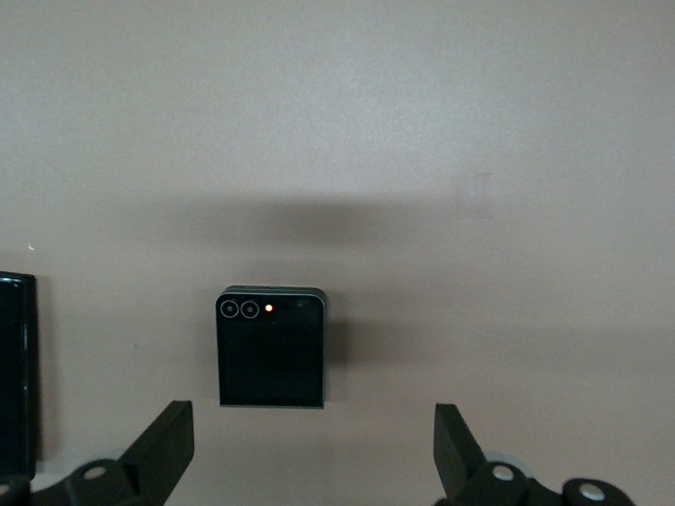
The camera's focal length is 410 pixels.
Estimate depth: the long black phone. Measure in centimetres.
27.9 cm.
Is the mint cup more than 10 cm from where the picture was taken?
Mint cup not visible.
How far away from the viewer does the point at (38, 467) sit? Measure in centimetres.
30.7 cm.
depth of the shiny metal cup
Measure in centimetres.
No shiny metal cup in this image.
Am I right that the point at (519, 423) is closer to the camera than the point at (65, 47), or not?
No.
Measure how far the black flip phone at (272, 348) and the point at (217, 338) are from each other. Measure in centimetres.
3.6 cm.
